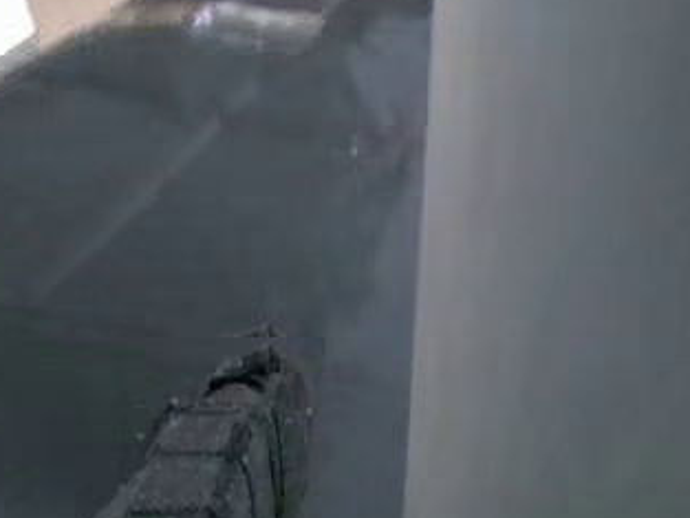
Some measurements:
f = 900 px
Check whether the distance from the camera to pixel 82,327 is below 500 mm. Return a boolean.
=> true
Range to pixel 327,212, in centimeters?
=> about 46.0 cm
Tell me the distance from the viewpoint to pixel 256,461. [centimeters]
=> about 8.1 cm
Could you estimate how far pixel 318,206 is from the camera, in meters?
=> about 0.465 m
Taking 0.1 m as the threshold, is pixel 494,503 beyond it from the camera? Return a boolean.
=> false
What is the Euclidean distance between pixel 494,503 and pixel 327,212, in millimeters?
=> about 402 mm
